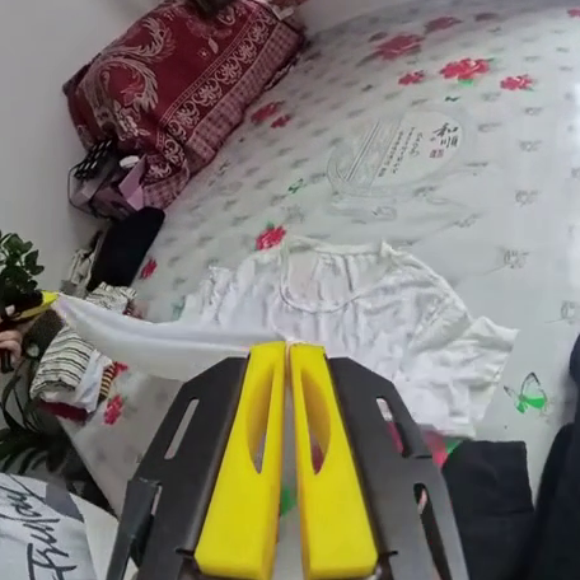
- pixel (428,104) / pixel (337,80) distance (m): 0.50
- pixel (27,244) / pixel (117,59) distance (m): 0.83
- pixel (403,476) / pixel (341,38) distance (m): 1.93
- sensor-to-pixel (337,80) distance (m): 1.26
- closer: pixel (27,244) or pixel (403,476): pixel (403,476)
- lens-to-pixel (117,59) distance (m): 1.21
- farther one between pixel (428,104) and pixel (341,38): pixel (341,38)
